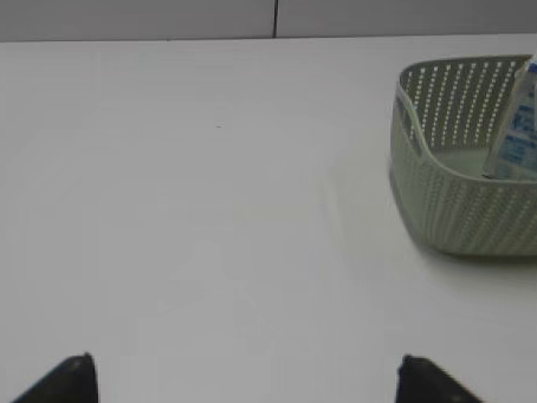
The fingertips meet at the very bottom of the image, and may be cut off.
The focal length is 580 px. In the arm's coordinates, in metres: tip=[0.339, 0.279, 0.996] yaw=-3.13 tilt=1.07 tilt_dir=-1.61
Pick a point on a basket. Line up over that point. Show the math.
Basket: pixel (481, 208)
Spot straight below the gripper: below the image
Error right in the image ≈ 0.192 m
Error up in the image ≈ 0.247 m
Image right, in the arm's axes = (cos(yaw), sin(yaw)) = (cos(-3.13), sin(-3.13)) = (-1.000, -0.012)
Image up, in the arm's axes = (-sin(yaw), cos(yaw)) = (0.012, -1.000)
Move = error right × image right + error up × image up = 0.192 × (-1.000, -0.012) + 0.247 × (0.012, -1.000) = (-0.189, -0.249) m
Goal = tip + move = (0.339, 0.279) + (-0.189, -0.249) = (0.150, 0.030) m
Distance to move = √((-0.189)² + (-0.249)²) = 0.313 m
Lined up already (within 0.02 m)? 0.313 ≥ 0.02, so no
